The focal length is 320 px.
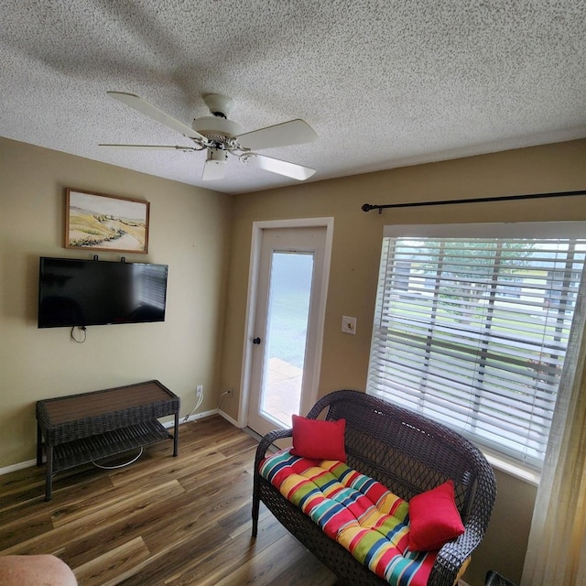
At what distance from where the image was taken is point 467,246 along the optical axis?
1862 millimetres

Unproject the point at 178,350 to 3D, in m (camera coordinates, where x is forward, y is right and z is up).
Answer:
(3.31, -1.18, -0.59)

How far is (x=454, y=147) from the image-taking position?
70.4 inches

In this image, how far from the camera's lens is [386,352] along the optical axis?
223cm

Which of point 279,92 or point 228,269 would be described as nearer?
point 279,92

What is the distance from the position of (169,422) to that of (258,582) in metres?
1.85

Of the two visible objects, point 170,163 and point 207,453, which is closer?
point 170,163

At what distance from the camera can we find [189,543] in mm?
1974

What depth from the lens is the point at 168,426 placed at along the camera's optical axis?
3238 mm

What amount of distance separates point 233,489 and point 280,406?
2.66 ft

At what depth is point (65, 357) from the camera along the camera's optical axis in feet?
8.54

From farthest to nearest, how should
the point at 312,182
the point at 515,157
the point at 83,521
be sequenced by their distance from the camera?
1. the point at 312,182
2. the point at 83,521
3. the point at 515,157

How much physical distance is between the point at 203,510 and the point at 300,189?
259 cm

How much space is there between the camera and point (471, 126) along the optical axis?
4.99ft

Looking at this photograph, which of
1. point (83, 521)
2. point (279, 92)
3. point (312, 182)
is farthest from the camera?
point (312, 182)

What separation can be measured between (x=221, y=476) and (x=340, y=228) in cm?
222

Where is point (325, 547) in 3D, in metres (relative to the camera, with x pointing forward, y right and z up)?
(1.60, 0.16, -1.27)

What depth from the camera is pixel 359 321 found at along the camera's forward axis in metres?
2.36

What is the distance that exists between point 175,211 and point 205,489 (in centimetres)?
242

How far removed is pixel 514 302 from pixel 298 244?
67.3 inches

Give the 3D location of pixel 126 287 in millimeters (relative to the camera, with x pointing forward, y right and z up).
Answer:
(2740, -1418, 43)

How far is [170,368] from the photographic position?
327 cm

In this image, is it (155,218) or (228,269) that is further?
(228,269)
